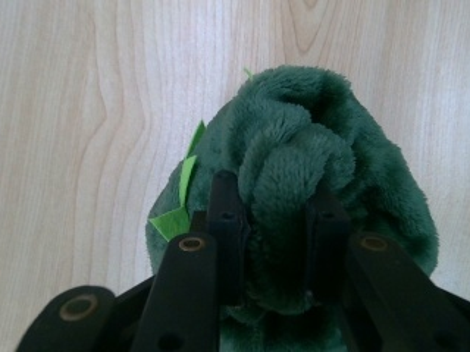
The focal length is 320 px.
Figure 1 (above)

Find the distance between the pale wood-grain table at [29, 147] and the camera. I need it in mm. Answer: 193
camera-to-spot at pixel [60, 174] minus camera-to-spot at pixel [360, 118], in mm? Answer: 95
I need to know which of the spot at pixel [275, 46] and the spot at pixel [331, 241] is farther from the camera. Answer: spot at pixel [275, 46]
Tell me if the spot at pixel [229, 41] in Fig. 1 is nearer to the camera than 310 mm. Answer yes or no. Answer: yes
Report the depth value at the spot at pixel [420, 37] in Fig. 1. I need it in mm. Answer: 192
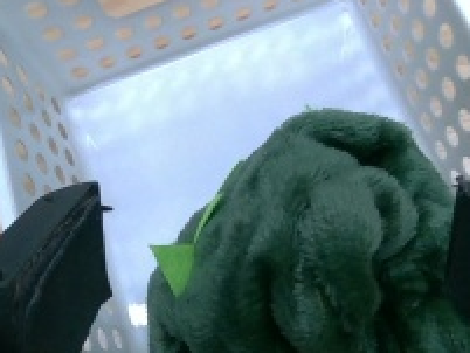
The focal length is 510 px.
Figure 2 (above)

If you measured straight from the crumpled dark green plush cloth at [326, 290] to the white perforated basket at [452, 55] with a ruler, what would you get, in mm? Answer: 112
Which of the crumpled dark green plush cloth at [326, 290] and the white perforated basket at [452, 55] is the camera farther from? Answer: white perforated basket
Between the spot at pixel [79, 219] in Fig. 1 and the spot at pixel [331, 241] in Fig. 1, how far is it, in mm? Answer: 167
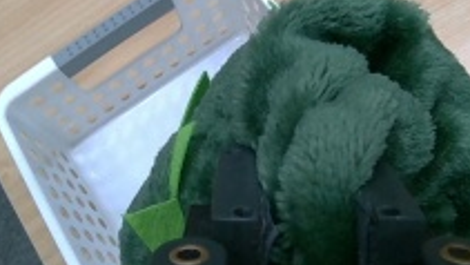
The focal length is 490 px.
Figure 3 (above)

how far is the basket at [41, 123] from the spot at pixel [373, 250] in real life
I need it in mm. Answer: 281
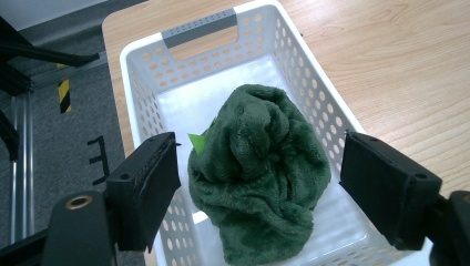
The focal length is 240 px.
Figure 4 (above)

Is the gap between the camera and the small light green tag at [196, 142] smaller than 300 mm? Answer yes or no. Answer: yes
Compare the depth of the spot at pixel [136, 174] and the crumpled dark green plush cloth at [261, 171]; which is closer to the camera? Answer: spot at pixel [136, 174]
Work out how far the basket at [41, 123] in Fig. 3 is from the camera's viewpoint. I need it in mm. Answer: 313
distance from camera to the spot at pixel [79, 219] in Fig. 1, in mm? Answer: 193
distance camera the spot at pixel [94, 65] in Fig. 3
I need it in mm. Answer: 374
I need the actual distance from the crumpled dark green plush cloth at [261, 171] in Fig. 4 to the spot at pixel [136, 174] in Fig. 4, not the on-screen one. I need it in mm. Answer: 116
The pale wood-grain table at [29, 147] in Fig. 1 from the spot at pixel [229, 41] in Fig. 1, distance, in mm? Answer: 139
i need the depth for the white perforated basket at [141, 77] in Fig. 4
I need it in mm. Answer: 265
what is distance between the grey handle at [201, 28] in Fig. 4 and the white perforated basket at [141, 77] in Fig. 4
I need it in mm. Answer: 85
